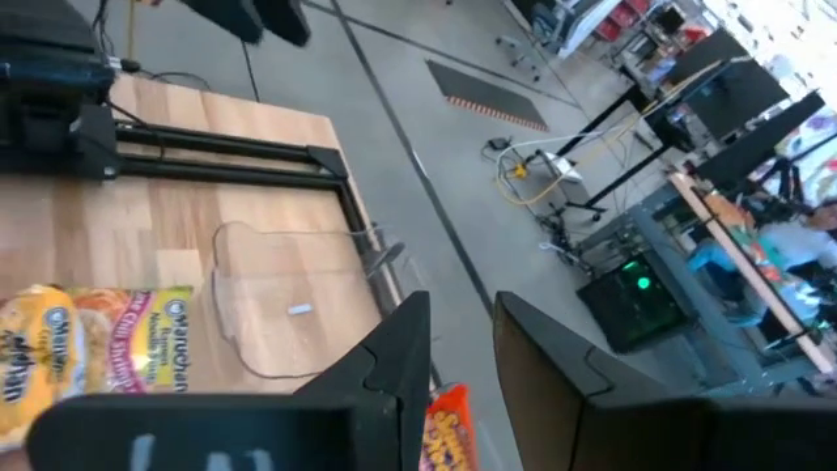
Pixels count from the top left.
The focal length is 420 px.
The approach-axis offset between the TCP and the red packet at pixel (445, 428) is 27 centimeters.
To line up on the red packet at pixel (445, 428), the camera view shows the gripper should go down.
